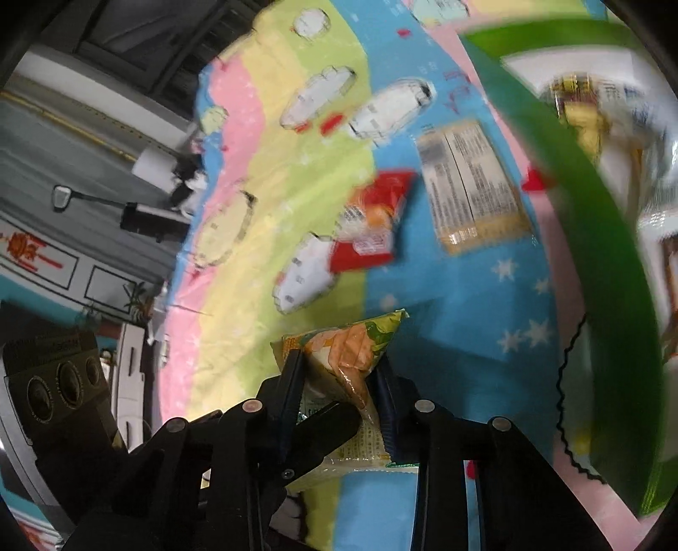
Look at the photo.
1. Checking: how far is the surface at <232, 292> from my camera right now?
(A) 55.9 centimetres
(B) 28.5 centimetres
B
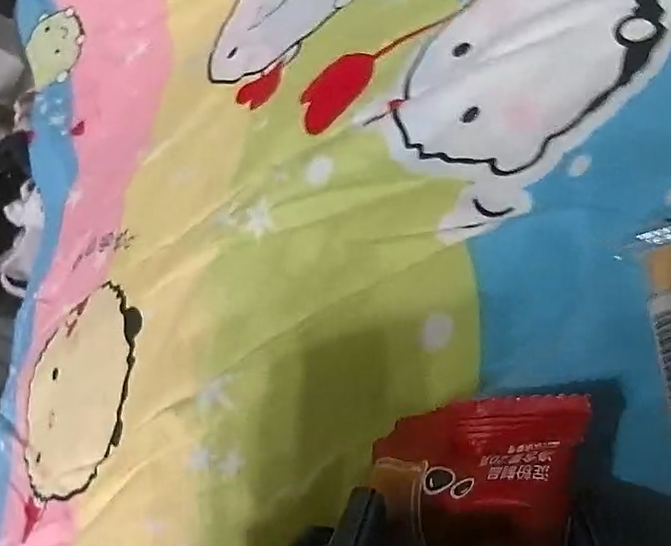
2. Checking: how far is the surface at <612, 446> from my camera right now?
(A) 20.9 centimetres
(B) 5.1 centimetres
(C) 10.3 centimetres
C
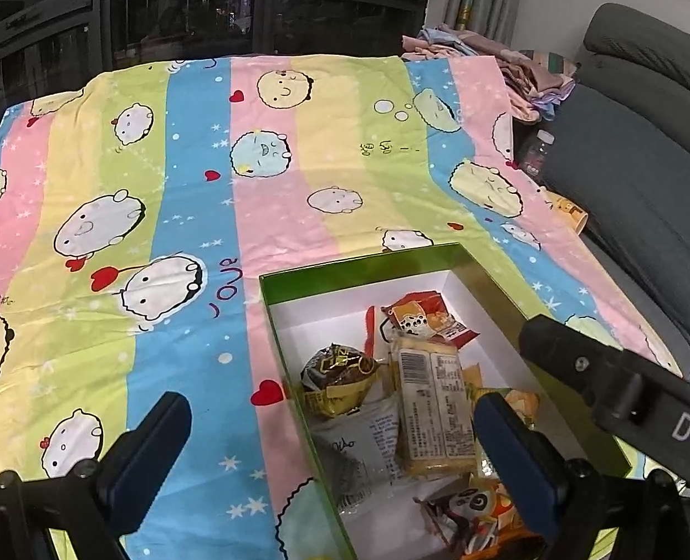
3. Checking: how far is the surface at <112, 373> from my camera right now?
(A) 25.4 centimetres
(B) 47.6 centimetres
A
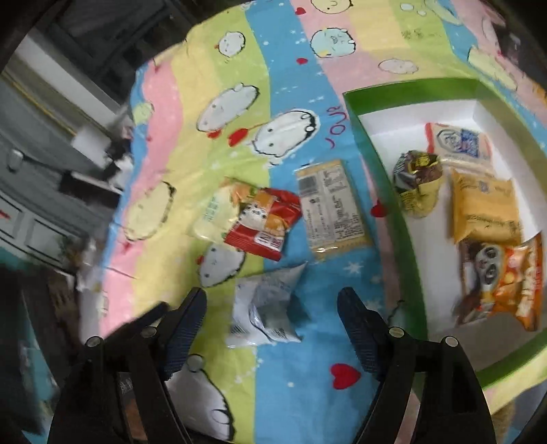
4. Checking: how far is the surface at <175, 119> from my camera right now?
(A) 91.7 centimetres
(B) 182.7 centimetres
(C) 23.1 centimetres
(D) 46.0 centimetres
D
